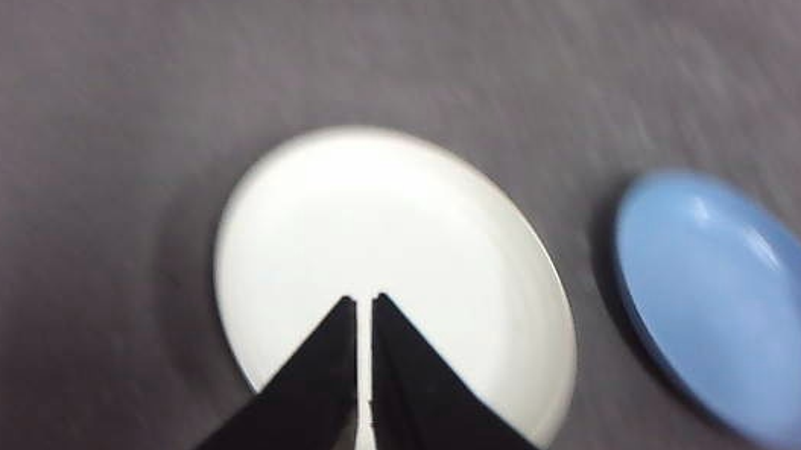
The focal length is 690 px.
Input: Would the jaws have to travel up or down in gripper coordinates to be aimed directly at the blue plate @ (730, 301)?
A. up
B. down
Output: B. down
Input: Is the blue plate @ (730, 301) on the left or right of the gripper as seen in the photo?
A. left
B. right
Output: B. right
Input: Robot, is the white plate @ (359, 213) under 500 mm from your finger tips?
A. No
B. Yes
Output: B. Yes
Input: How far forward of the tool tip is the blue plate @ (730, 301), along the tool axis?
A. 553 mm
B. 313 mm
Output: B. 313 mm
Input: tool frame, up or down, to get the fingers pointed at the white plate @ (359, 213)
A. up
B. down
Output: B. down
